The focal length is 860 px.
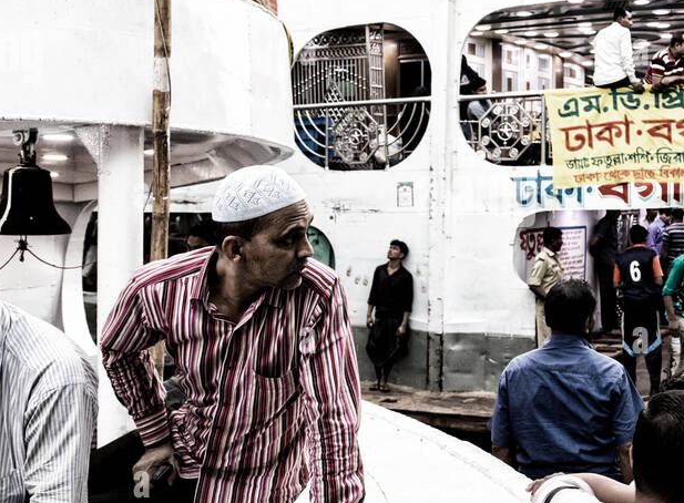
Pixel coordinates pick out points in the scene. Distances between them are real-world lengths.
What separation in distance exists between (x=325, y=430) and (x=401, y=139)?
10.2 meters

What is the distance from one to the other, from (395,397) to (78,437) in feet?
30.0

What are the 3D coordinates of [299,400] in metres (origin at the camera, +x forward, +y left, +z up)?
(3.13, 0.14, -0.53)

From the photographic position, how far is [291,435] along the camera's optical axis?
3.20 meters

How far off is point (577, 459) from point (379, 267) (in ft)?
27.4

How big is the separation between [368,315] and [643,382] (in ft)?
13.3

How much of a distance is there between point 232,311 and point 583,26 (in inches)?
476

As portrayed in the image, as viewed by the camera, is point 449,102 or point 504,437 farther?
point 449,102

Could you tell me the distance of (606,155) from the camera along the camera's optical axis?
392 inches

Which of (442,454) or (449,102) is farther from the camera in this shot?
(449,102)

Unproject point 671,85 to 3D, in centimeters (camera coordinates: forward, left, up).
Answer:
(952, -383, 194)

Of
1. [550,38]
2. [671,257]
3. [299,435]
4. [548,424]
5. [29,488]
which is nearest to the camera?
[29,488]

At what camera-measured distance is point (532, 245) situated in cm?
1157

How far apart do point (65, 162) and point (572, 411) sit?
21.4 feet

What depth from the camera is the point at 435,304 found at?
11.9m

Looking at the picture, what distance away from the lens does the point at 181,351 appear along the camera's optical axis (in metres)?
2.96

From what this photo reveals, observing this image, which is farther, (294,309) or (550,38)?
(550,38)

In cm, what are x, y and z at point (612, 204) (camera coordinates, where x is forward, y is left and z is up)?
(990, -323, 56)

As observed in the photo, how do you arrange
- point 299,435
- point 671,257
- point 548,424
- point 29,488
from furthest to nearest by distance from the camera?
point 671,257
point 548,424
point 299,435
point 29,488

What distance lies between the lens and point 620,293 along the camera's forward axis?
32.9ft

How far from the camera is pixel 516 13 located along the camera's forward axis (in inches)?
487

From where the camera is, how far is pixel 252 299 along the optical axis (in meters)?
2.91

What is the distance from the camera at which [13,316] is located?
266 cm
